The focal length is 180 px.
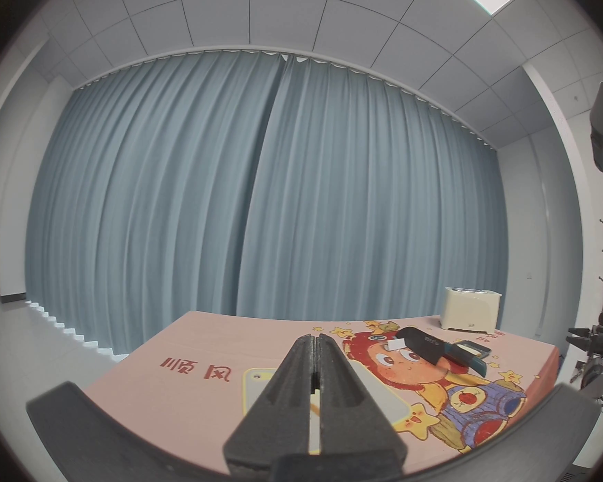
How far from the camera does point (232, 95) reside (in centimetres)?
114.4

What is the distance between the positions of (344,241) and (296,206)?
1.312 feet

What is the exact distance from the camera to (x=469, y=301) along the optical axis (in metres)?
0.488

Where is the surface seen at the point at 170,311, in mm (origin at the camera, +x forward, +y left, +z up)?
(990, 881, -461)

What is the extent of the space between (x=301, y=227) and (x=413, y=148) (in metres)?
1.270

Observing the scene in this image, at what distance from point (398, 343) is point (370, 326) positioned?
0.625ft

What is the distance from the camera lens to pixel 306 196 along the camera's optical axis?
117.4 centimetres

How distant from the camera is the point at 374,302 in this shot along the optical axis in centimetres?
120.4

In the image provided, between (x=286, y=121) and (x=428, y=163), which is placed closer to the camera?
(x=286, y=121)

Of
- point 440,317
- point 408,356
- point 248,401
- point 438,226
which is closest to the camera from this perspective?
point 248,401

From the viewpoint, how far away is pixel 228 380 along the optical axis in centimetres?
25.7

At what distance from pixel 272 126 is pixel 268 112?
6.33 inches

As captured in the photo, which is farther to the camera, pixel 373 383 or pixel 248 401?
pixel 373 383

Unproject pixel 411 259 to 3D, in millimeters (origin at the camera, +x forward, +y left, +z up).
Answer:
(1269, -868, -139)

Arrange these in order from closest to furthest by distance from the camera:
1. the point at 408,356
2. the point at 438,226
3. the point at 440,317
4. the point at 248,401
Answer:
the point at 248,401 → the point at 408,356 → the point at 440,317 → the point at 438,226

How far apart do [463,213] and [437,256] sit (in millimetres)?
619

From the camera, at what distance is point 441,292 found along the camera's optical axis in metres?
1.286

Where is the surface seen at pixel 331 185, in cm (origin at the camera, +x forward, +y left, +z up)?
(119.9, -20.7, 38.2)

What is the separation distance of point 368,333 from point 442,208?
146.4cm

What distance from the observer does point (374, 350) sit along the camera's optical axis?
0.412m

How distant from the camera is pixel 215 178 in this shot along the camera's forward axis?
1.075 metres

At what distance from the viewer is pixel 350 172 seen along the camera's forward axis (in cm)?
122.4

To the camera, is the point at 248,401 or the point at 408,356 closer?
the point at 248,401
